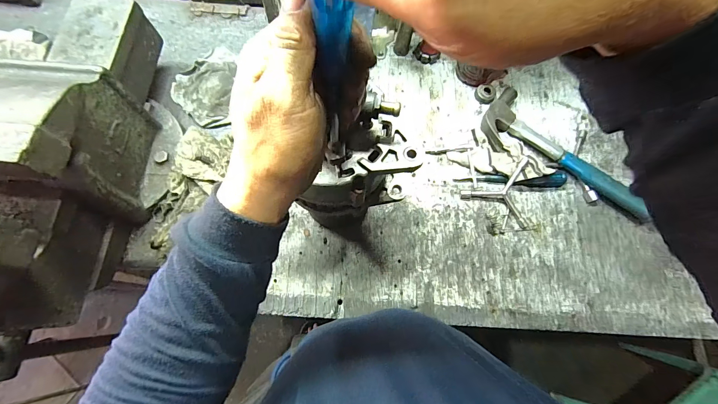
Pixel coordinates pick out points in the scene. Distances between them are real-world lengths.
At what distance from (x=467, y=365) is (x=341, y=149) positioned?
0.712 ft

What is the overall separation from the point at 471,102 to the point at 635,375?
4.542 ft

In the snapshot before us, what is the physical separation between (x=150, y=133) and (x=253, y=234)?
483 millimetres

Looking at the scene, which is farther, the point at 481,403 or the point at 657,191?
the point at 481,403

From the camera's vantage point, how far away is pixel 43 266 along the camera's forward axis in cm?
41.3

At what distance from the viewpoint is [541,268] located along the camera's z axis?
557 mm

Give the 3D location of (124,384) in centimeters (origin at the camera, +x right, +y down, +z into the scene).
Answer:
(-16.0, 12.4, 22.2)

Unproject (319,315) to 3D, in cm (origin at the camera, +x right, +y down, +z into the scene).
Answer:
(-6.4, 18.1, 52.2)

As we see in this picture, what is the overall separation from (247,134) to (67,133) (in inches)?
13.44

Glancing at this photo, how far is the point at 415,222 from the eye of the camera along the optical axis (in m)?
0.573

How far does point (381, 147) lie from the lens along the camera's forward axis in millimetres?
323

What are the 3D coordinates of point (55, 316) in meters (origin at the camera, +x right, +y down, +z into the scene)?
(-0.402, 0.151, 0.430)

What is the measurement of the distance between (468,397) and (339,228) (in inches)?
13.85

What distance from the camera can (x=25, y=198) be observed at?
0.431 m

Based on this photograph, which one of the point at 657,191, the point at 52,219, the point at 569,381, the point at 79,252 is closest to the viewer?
the point at 657,191

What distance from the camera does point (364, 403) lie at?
0.252m

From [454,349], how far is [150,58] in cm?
68.2

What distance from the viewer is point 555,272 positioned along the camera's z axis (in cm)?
55.6

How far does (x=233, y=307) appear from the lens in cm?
23.5

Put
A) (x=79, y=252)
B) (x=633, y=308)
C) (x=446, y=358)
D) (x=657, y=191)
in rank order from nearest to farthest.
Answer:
(x=657, y=191), (x=446, y=358), (x=79, y=252), (x=633, y=308)

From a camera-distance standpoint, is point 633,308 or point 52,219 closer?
point 52,219

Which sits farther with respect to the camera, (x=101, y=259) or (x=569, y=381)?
(x=569, y=381)

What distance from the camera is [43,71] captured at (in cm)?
45.0
